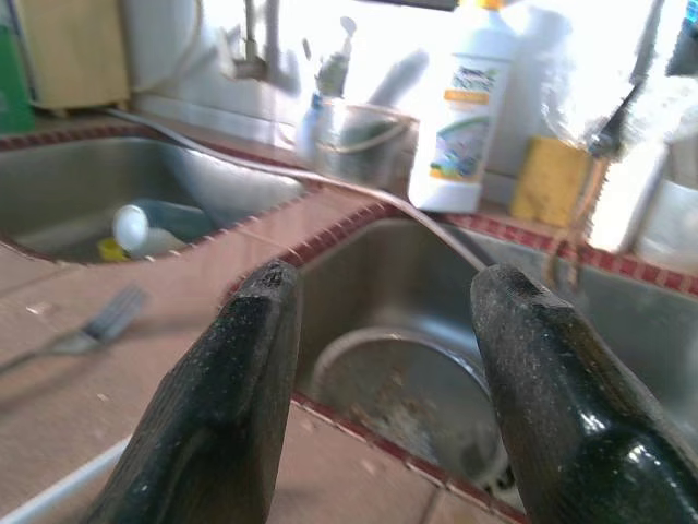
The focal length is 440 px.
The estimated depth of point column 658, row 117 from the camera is 36 centimeters.
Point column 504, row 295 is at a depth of 8 centimeters.
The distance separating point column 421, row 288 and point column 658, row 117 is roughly 28 centimeters.
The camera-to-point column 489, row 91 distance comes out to 43 centimeters.
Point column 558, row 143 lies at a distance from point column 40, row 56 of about 71 centimeters.
